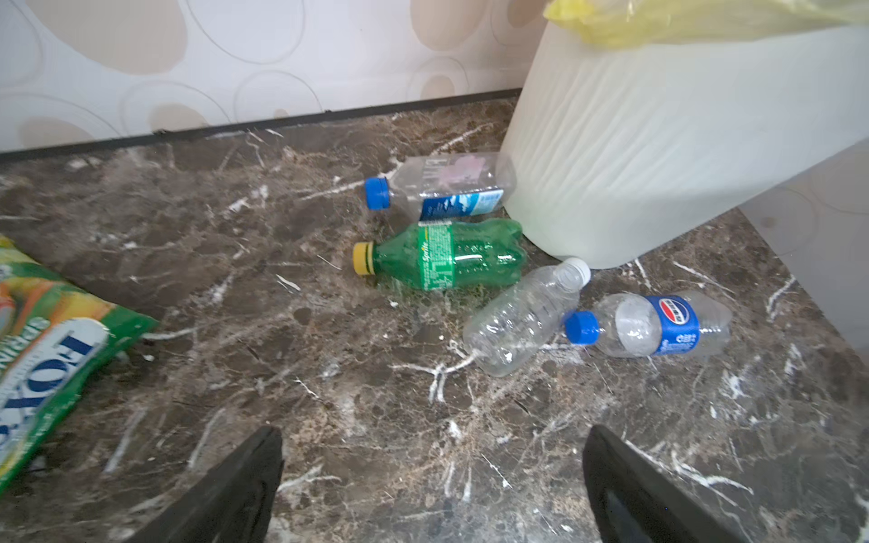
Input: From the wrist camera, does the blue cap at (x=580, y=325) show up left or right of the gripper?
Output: right
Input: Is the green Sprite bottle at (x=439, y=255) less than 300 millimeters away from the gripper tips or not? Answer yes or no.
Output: Yes
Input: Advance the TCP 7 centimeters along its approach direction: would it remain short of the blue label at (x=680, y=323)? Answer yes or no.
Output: Yes
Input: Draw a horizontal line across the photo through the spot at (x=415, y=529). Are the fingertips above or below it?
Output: Above
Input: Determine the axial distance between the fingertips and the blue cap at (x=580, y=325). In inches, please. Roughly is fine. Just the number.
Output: 7
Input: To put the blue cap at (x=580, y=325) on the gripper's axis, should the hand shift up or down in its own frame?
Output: down
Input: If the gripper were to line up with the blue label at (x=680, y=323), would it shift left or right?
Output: right
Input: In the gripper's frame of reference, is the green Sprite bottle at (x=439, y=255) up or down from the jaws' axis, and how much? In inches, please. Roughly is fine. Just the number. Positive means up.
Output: -1
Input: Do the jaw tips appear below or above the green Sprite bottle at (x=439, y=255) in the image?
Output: Below
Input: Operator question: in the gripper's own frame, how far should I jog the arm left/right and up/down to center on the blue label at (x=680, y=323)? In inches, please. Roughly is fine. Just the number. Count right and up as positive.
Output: [9, -3]
